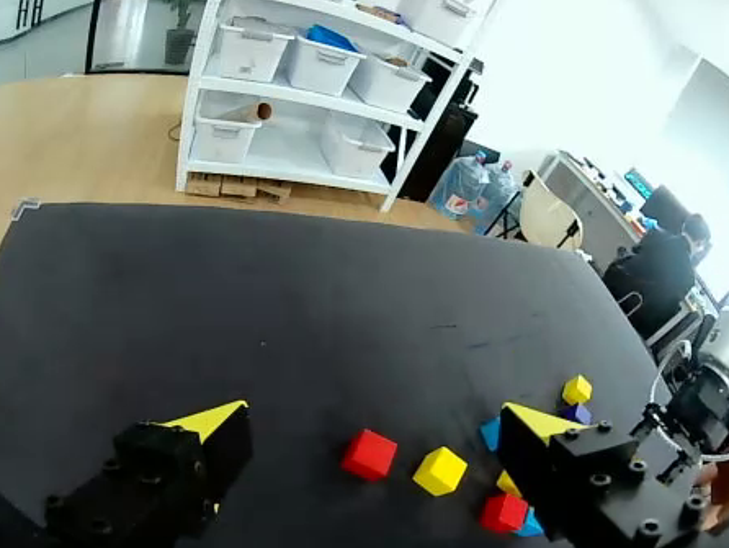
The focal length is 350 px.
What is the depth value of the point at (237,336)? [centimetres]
About 29.9 cm.

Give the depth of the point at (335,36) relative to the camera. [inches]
About 53.4 in.

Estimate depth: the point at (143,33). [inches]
About 80.4 in.

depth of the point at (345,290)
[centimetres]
About 39.2 cm.

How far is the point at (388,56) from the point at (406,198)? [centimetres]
About 91.0 cm.

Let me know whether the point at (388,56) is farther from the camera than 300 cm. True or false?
False.

